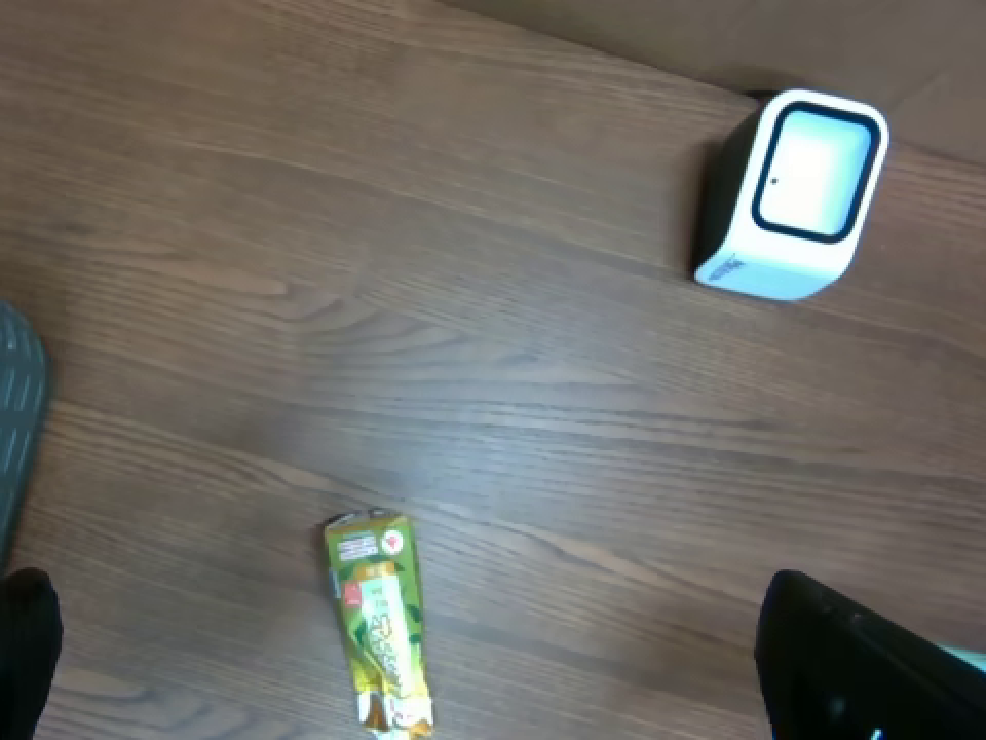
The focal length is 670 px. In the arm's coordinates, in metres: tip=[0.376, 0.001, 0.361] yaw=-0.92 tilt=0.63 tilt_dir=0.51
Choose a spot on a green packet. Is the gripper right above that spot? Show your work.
Green packet: at (368, 535)
Spot straight below the gripper: (337, 512)
Gap right in the image ≈ 0.019 m
Gap up in the image ≈ -0.012 m
Image right, in the arm's axes = (cos(yaw), sin(yaw)) = (cos(-0.92), sin(-0.92)) = (0.606, -0.796)
Image up, in the arm's axes = (-sin(yaw), cos(yaw)) = (0.796, 0.606)
Move = gap right * image right + gap up * image up = 0.019 * (0.606, -0.796) + (-0.012) * (0.796, 0.606) = (0.002, -0.022) m
Goal = tip + move = (0.376, 0.001) + (0.002, -0.022) = (0.378, -0.021) m
Length of the move = sqrt(0.002^2 + (-0.022)^2) = 0.022 m
Lined up (within 0.02 m)? 0.022 >= 0.02, so no
